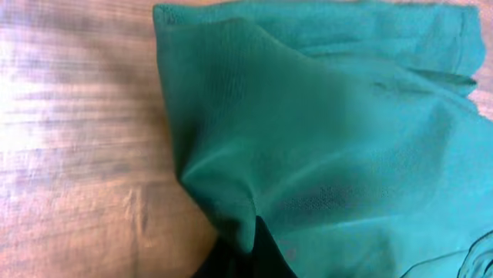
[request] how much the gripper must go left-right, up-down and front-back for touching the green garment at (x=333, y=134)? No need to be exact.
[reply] The fingertips need to go 42 mm to the right, 22 mm up and 38 mm forward.
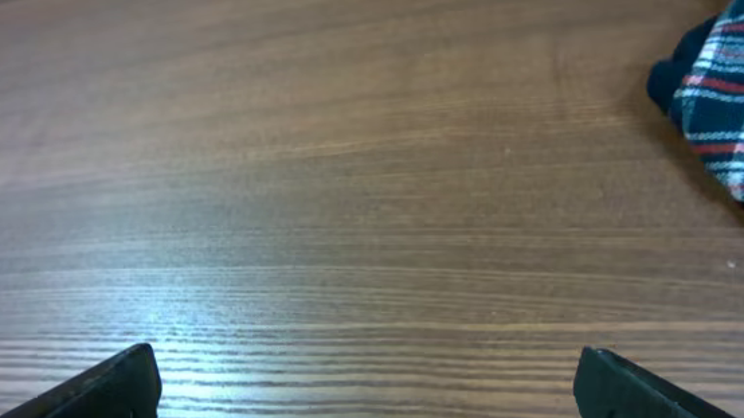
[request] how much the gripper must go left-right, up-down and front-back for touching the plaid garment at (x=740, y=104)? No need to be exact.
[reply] The fingertips need to go 177 mm to the right, 30 mm up and 143 mm forward.
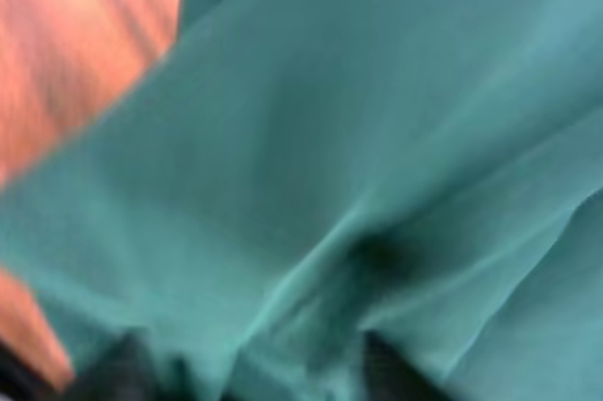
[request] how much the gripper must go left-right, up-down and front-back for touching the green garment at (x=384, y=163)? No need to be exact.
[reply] The fingertips need to go 30 mm to the right, 35 mm up and 25 mm forward.
